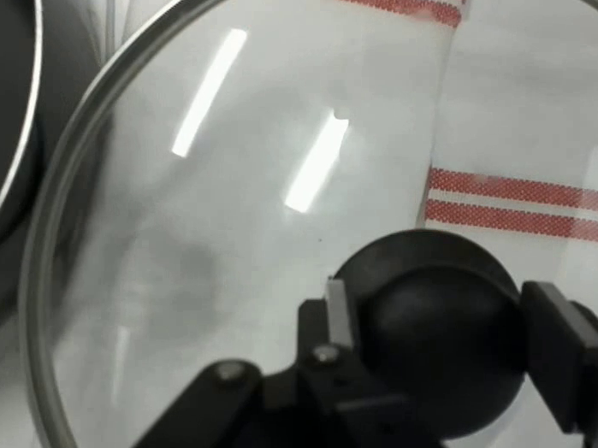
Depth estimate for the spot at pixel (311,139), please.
11.3 inches
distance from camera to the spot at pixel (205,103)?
11.3 inches
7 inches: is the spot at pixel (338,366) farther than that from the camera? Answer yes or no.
no
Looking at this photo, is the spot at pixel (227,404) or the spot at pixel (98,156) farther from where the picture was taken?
the spot at pixel (98,156)
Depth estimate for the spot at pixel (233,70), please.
11.4 inches
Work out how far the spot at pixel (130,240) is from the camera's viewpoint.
11.1 inches
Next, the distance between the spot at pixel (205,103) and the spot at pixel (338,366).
7.6 inches
